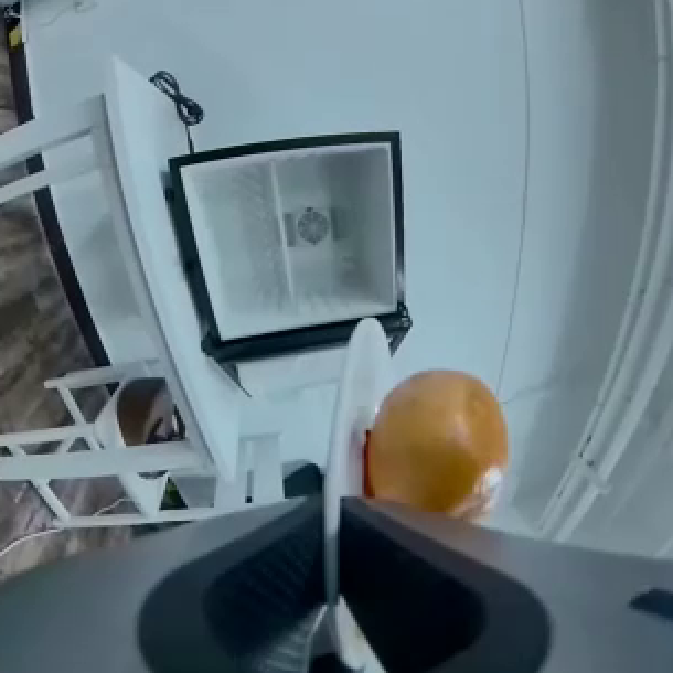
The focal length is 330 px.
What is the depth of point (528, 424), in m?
2.20
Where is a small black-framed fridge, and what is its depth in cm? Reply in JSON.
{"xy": [327, 234], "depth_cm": 89.2}
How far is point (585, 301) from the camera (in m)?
1.78
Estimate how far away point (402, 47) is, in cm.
105.3
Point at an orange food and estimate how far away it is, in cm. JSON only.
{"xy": [451, 475], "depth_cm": 12.7}
